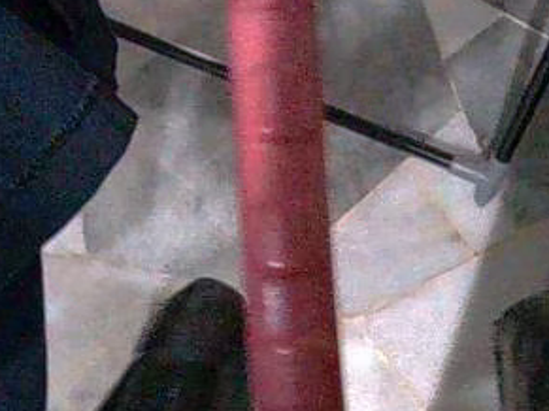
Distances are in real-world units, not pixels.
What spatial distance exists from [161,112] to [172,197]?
0.101m

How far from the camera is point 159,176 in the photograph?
2.652 ft

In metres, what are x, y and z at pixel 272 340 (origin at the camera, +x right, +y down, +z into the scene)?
(0.000, 0.015, 0.081)

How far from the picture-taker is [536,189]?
768 mm

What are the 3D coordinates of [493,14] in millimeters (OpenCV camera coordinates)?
(249, -217, 866)

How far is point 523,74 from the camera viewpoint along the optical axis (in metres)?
0.835

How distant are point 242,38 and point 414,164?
28.74 inches

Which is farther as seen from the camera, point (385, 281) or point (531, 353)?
point (385, 281)

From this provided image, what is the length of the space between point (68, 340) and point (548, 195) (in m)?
0.501

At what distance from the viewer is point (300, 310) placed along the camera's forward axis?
83mm

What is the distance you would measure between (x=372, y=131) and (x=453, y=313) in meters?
0.219

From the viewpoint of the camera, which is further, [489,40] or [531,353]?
[489,40]

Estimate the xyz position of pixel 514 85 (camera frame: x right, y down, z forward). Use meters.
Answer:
(0.264, -0.132, 0.832)

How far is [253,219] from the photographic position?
0.278 ft

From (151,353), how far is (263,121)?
31 mm

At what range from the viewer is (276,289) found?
0.082m

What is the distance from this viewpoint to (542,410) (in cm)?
8.5

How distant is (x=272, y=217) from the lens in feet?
0.275

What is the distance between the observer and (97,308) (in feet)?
2.472

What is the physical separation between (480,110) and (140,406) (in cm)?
79.3
